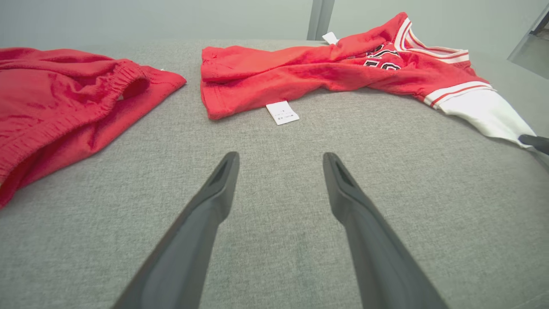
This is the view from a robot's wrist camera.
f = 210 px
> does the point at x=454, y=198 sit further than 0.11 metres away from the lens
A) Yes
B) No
A)
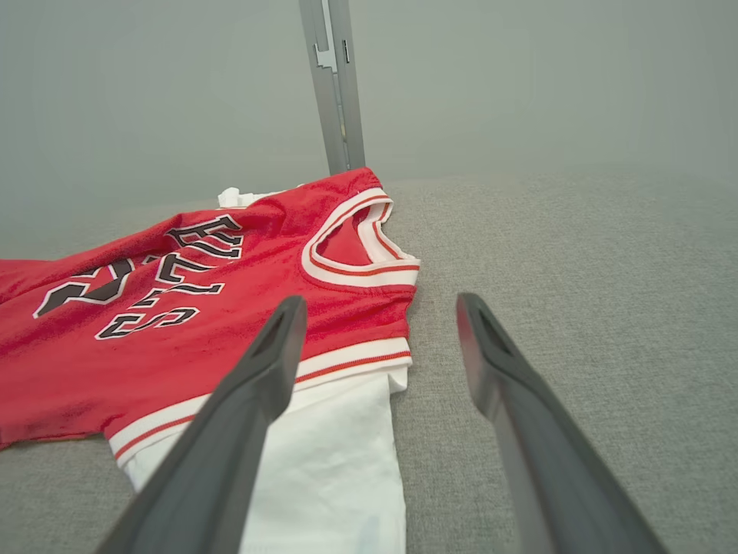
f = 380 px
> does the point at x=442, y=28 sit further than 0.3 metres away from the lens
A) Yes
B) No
A)
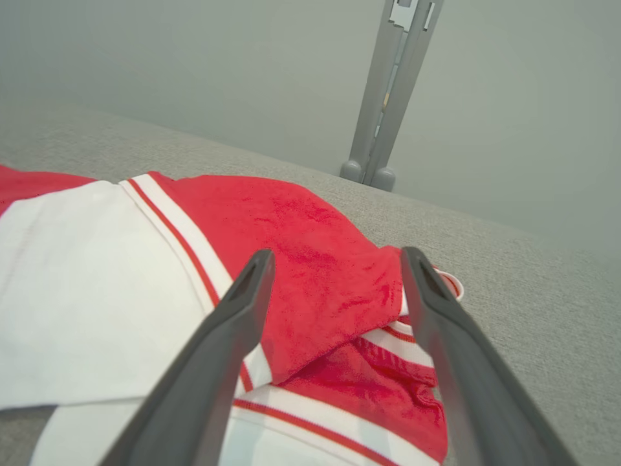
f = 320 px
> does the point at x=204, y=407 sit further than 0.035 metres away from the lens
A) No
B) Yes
B)
